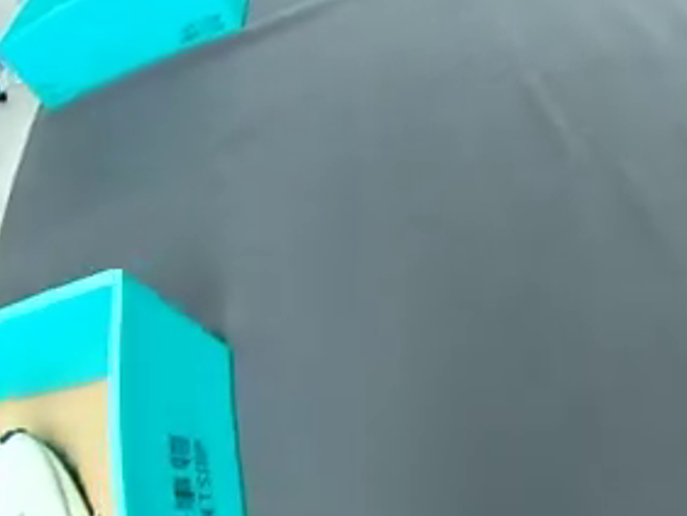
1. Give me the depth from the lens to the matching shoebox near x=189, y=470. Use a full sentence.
The distance from the camera to the matching shoebox near x=189, y=470 is 27.6 cm.
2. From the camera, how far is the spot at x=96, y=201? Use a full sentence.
In camera coordinates, the spot at x=96, y=201 has a depth of 50.0 cm.
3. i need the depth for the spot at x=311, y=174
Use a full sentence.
The distance from the camera to the spot at x=311, y=174 is 44.1 cm.
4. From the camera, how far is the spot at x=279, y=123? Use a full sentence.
Seen from the camera, the spot at x=279, y=123 lies at a depth of 48.1 cm.
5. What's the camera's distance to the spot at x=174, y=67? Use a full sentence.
The distance between the lens and the spot at x=174, y=67 is 57.6 cm.
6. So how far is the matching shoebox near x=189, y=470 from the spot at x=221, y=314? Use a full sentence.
In the real scene, the matching shoebox near x=189, y=470 and the spot at x=221, y=314 are separated by 14.5 cm, point to point.
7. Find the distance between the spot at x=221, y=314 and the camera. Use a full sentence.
The camera sees the spot at x=221, y=314 at a depth of 39.8 cm.
